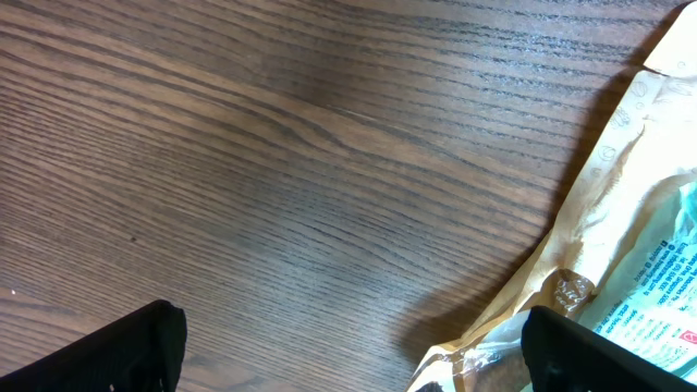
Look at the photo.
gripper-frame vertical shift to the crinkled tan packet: 1.0 inches up
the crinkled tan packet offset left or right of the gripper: 4.5 inches right
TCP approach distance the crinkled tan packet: 2.3 inches
